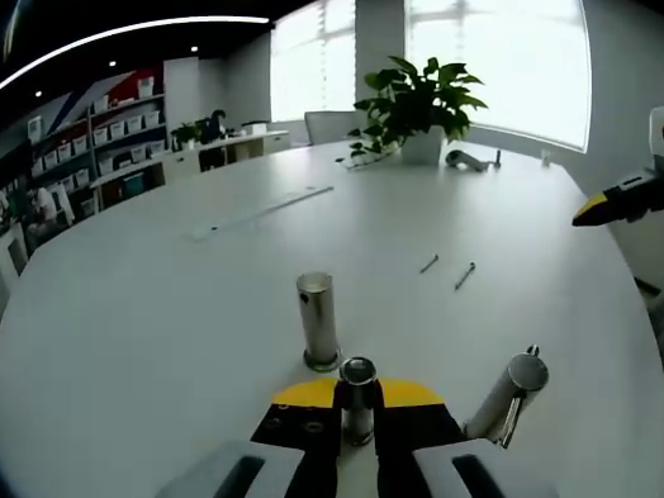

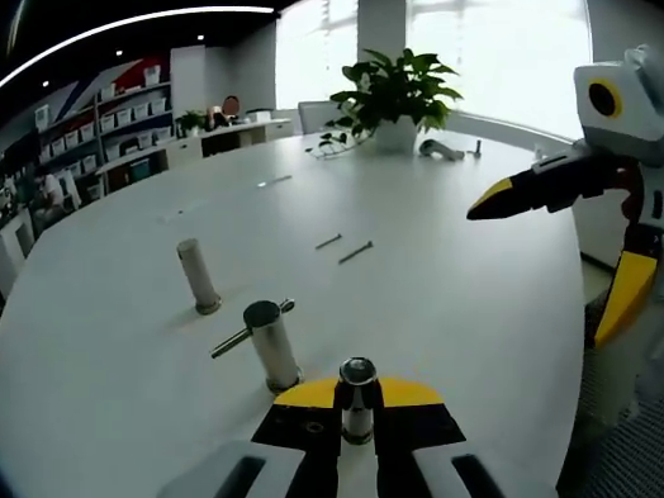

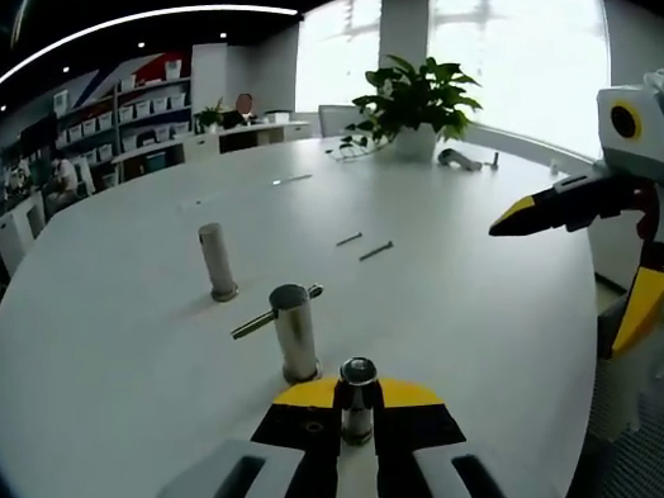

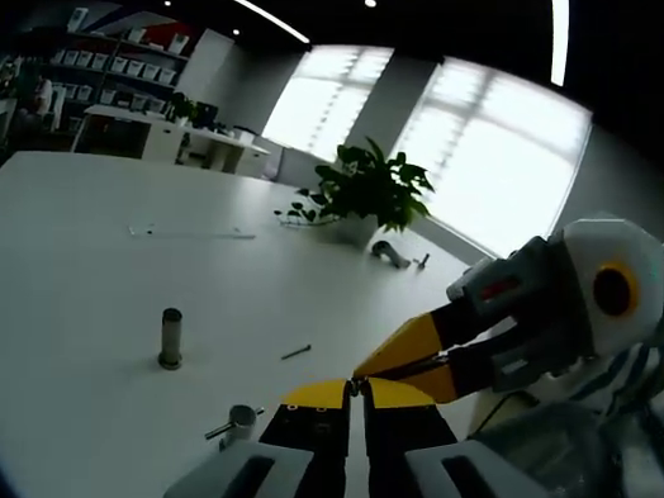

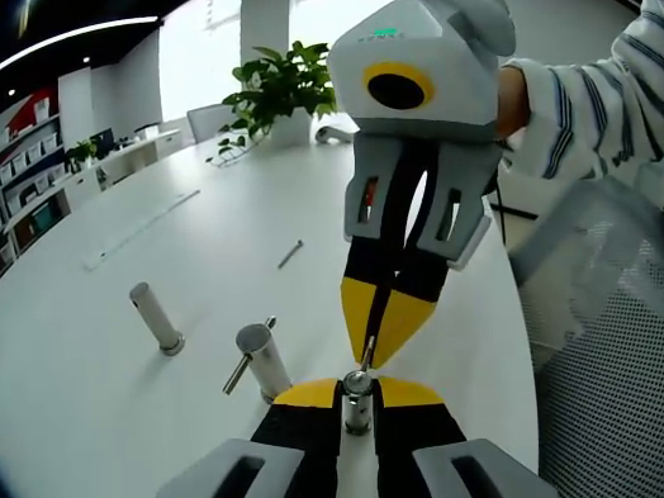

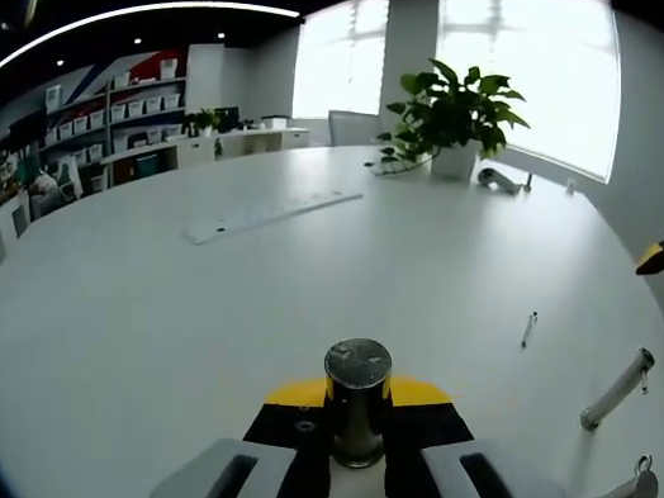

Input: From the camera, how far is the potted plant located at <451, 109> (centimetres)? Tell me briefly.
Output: 61.7 centimetres, roughly.
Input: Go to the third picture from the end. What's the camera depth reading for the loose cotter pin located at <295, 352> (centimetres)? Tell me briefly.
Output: The camera is 32.6 centimetres from the loose cotter pin located at <295, 352>.
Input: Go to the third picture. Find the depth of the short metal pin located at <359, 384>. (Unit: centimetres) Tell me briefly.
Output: Close to 9.1 centimetres.
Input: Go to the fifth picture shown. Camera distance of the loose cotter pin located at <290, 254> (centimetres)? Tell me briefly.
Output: 30.2 centimetres or so.
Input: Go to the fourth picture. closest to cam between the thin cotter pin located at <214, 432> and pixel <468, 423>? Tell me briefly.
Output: Closer: the thin cotter pin located at <214, 432>
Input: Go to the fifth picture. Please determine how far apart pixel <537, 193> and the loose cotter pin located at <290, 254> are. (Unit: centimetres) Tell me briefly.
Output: approx 251.9 centimetres
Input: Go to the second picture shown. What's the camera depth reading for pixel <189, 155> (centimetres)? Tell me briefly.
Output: Estimated at 240.2 centimetres.
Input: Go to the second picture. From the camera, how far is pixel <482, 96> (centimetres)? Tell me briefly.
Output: Around 181.1 centimetres.
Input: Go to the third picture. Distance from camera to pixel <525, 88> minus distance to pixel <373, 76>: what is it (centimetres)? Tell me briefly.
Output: by 77.5 centimetres
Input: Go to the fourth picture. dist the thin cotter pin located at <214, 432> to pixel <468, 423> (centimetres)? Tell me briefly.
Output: 35.1 centimetres
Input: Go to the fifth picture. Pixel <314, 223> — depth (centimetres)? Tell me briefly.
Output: That's 36.5 centimetres.
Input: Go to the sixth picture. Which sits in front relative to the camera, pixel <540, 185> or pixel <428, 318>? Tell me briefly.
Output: It looks like pixel <428, 318> is nearer.
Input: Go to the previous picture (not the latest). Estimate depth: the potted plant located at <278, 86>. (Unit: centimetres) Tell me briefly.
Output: I'd estimate 70.5 centimetres.
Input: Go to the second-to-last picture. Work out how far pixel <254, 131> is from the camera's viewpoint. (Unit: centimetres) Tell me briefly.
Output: 69.8 centimetres.
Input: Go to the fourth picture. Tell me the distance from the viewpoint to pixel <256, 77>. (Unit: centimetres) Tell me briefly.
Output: Roughly 437.3 centimetres.
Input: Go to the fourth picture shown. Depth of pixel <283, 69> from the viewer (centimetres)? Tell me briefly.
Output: Pixel <283, 69> sits about 396.0 centimetres away.
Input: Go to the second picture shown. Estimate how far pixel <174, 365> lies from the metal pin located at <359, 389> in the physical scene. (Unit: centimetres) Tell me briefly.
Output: Just about 15.5 centimetres.
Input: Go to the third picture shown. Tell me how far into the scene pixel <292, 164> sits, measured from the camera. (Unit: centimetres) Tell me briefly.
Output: About 70.3 centimetres.
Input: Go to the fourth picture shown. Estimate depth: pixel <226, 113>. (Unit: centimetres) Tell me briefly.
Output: It's 486.2 centimetres away.
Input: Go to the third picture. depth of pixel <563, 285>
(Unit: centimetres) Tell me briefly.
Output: Somewhere near 22.5 centimetres.
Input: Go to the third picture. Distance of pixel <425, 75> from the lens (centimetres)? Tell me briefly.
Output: Approximately 68.7 centimetres.
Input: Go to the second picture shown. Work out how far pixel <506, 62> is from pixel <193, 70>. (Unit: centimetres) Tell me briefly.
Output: The distance is about 516.6 centimetres.
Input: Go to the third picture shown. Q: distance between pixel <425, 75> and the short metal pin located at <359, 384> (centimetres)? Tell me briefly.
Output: Best guess: 89.4 centimetres.
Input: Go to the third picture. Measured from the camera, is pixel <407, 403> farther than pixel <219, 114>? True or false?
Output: false
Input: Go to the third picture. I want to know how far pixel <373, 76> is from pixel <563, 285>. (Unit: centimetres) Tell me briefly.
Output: Around 81.3 centimetres, point to point.
